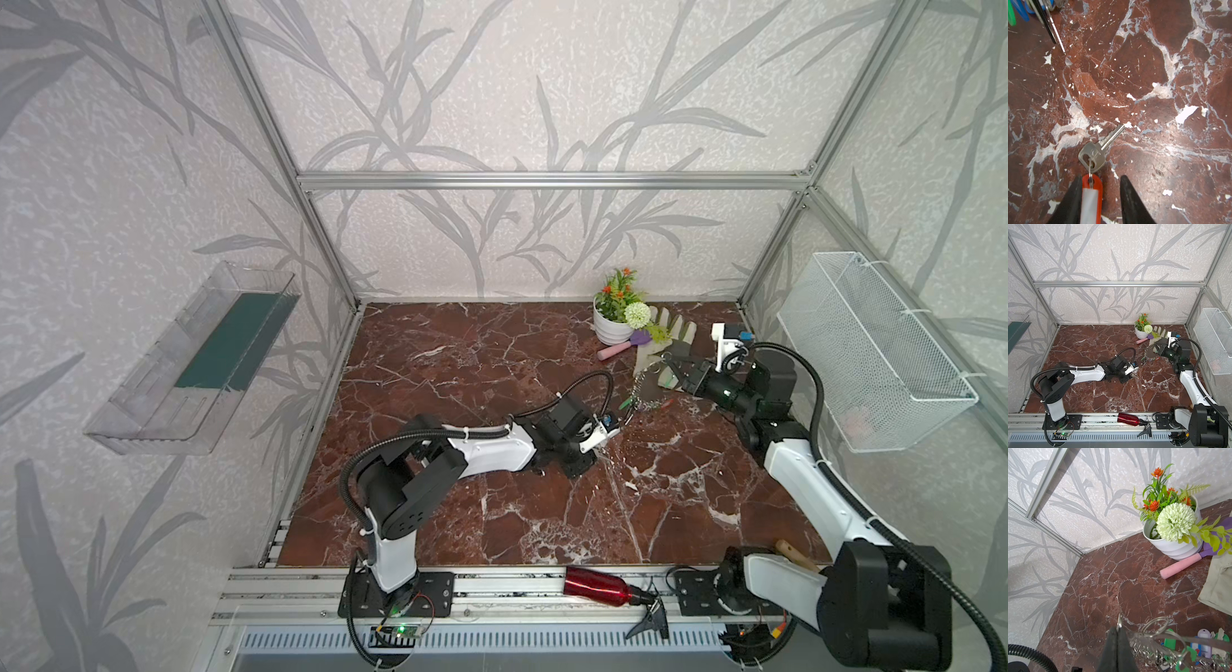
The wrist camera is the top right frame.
distance camera the red-orange tag at x=1091, y=193
=> approximately 11.4 cm
Which way and how far, horizontally and vertically, to line the fingers up with the red-orange tag at x=1091, y=193?
=> left by 0.8 cm / down by 2.6 cm
What's the spacing between the jaw tips and the silver key at x=1097, y=151?
=> approximately 3.1 cm
